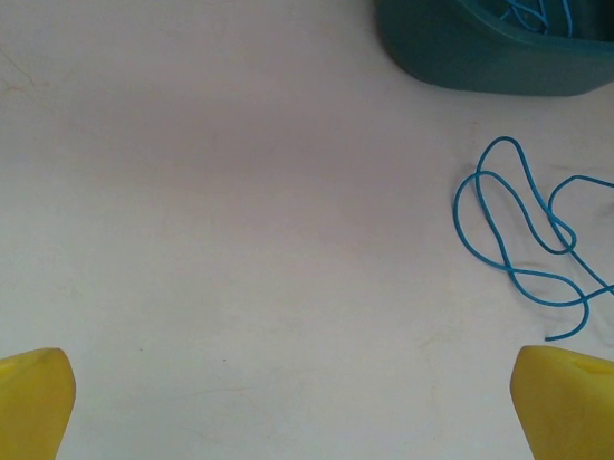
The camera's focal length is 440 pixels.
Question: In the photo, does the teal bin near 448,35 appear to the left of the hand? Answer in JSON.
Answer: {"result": false}

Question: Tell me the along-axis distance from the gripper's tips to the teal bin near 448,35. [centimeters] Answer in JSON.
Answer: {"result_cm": 12.6}

